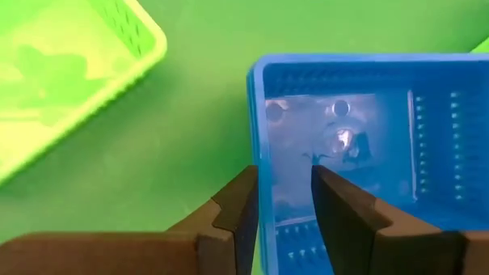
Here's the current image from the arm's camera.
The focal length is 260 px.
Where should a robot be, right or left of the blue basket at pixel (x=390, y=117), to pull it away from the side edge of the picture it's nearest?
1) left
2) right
1
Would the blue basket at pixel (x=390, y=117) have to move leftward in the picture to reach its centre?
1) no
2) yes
2
